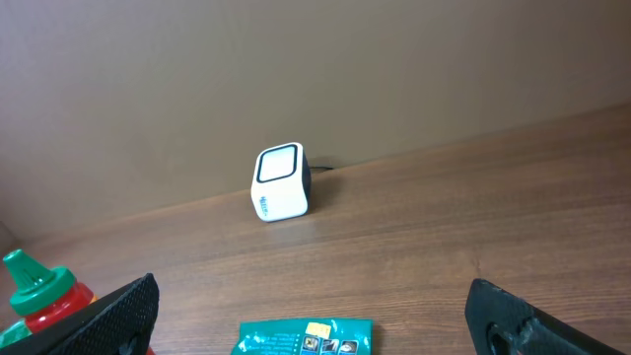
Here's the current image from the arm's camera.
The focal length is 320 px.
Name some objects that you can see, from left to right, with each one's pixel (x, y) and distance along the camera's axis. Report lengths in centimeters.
1. red sauce bottle: [43, 296]; 23.4 cm
2. white cube device: [281, 182]; 50.8 cm
3. teal snack packet: [298, 336]; 28.4 cm

